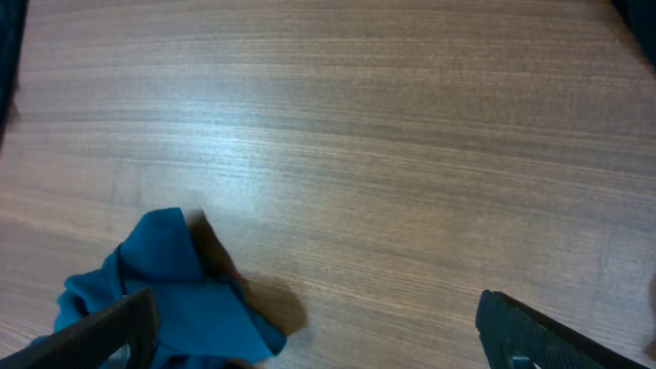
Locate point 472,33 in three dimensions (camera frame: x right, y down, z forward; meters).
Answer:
(0.126, -0.129, 0.283)

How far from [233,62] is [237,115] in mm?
57

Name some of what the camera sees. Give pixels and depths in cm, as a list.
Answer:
- blue garment (175, 287): 31.3 cm

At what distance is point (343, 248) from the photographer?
30.7 cm

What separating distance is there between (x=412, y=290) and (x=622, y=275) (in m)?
0.155

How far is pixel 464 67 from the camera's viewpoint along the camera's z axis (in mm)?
284

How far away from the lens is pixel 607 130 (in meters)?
0.254

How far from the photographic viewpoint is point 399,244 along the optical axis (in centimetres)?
29.4

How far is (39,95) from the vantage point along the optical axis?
0.425 meters

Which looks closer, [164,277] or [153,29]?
[164,277]

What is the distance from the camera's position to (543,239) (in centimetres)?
26.3

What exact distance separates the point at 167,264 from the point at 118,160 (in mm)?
154

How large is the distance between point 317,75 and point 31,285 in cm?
44.3

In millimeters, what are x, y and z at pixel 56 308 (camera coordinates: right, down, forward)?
(-328, 152, 403)

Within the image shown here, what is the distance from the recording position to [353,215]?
0.306 meters

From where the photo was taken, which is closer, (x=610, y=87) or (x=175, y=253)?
(x=610, y=87)

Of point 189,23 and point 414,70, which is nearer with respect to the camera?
point 414,70

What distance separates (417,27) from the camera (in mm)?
296
